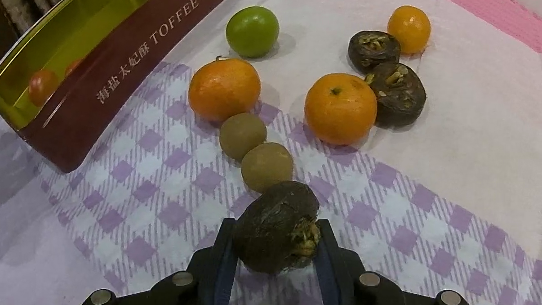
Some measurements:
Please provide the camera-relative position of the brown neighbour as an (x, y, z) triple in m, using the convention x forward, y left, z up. (0.127, 0.003, -0.005)
